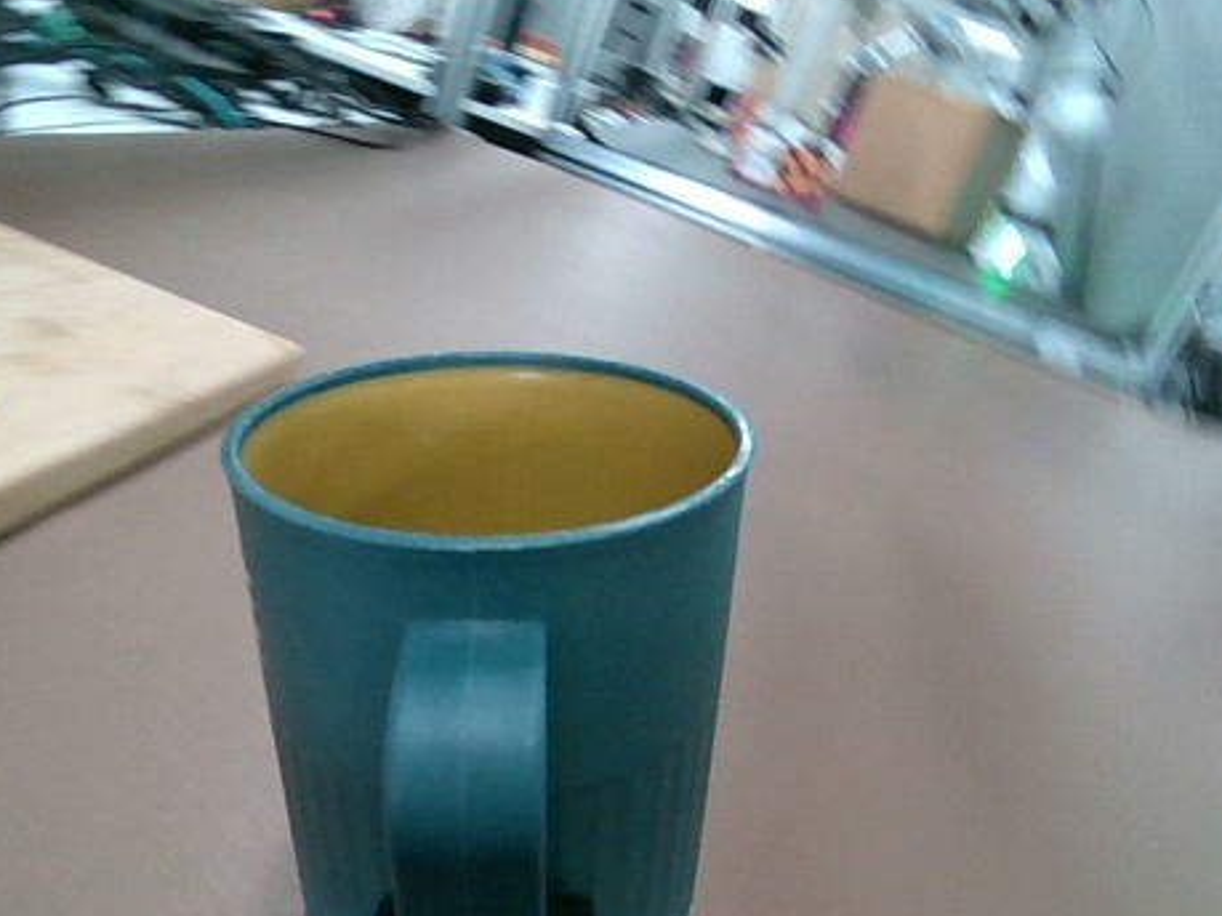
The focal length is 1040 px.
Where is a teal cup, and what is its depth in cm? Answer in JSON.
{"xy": [443, 648], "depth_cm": 12.4}
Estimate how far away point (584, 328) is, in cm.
68.9
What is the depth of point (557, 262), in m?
0.850
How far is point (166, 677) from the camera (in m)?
0.253
